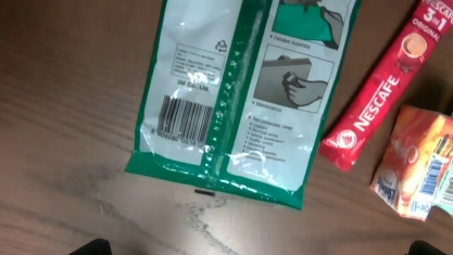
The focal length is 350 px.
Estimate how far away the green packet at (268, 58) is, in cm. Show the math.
Actual size ≈ 13.1 cm
Edge pixels: (156, 34), (338, 74)
Apparent size = sqrt((338 - 156)^2 + (74 - 34)^2) = 186 px
Distance from the camera = focal length * actual size / apparent size = 350 * 13.1 / 186 = 24.7 cm
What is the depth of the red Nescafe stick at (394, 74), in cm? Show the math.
Actual size ≈ 2.8 cm
Edge pixels: (379, 63), (408, 84)
Apparent size = sqrt((408 - 379)^2 + (84 - 63)^2) = 36 px
Distance from the camera = focal length * actual size / apparent size = 350 * 2.8 / 36 = 27.2 cm
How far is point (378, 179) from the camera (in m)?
0.28
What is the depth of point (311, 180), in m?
0.29
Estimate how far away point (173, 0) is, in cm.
24.1
